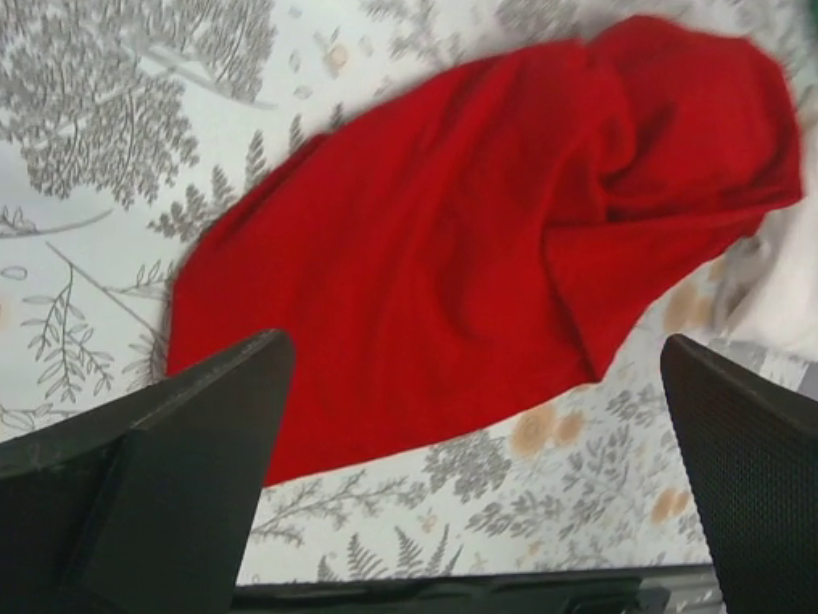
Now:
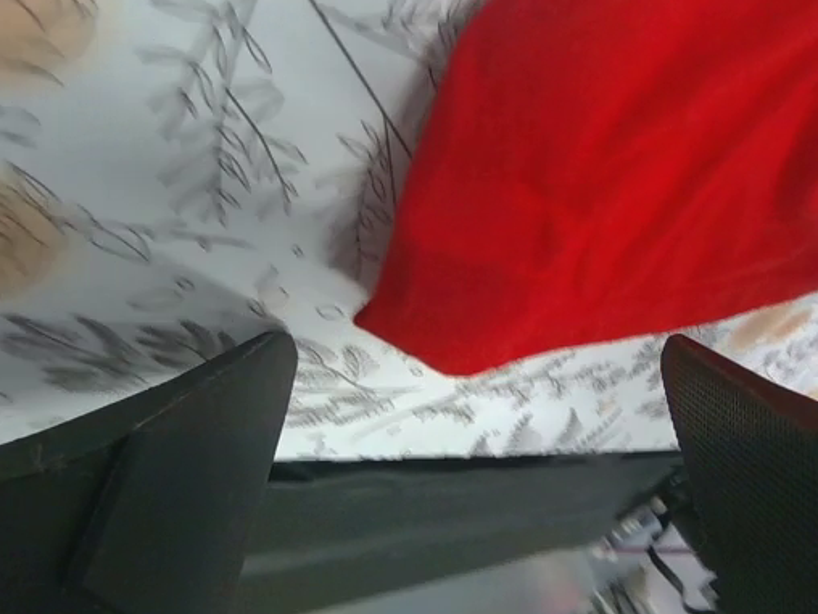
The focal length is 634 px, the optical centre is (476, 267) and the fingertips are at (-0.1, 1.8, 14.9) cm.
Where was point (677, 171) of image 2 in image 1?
[349, 325]
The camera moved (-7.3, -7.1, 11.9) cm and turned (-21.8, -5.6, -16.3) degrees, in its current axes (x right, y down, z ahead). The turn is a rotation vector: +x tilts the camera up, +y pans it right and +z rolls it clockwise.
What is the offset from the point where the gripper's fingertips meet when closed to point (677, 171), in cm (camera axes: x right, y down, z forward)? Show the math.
Match in image 1: (349, 325)
Lens distortion: small
Corrected for the turn = (349, 325) rotated by (21.8, 5.6, 16.3) degrees = (432, 51)
Parallax in x = 432 − 677 = -245 px
Pixels from centre = 432 − 476 = -44 px
Depth = (focal length × move right − pixels from centre × move ahead) ÷ parallax = (634 × (-7.3) − (-44) × 11.9) ÷ (-245) = (-4628.2 − (-523.6)) ÷ (-245) = -4104.6 ÷ (-245) = 16.8 cm
Right of the camera = (x − centre x) × depth ÷ focal length = (677 − 476) × 16.8 ÷ 634 = 5.3 cm
Down from the camera = (y − centre y) × depth ÷ focal length = (171 − 267) × 16.8 ÷ 634 = -2.5 cm
From the fingertips = (right, down, depth) − fingertips = (5.3, -2.5, 16.8) − (-0.1, 1.8, 14.9) = (5.4, -4.3, 1.9) cm
Is that point where the fingertips would close? no
